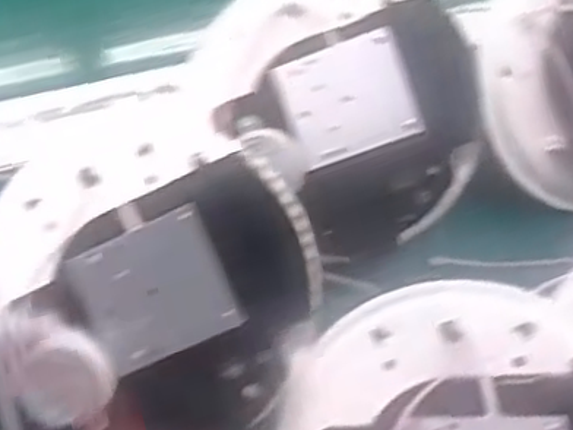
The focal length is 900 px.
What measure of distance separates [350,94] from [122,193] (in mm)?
104

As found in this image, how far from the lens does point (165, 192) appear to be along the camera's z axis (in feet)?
1.080

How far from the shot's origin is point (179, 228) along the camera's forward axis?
0.304 m

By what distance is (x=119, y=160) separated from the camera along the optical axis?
330 millimetres

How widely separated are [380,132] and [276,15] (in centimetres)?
6.9

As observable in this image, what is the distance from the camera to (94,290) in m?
0.303

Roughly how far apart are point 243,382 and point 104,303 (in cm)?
5.8

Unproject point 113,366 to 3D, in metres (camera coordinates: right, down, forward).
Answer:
(-0.060, 0.052, 0.303)

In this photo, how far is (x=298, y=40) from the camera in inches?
15.39

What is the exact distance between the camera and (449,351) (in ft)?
1.048

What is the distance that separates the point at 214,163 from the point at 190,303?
0.176ft

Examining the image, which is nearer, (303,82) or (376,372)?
(376,372)

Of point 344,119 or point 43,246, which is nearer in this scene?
point 43,246

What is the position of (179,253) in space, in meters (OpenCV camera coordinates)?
(-0.037, 0.013, 0.305)

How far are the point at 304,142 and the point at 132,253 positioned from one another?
101mm

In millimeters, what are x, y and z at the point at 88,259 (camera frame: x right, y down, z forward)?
(-68, 15, 303)

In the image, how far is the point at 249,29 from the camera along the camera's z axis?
1.301 feet

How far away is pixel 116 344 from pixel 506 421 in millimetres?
127

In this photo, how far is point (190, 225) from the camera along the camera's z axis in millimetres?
305

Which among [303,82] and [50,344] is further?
[303,82]

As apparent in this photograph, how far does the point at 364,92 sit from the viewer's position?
37.4 cm
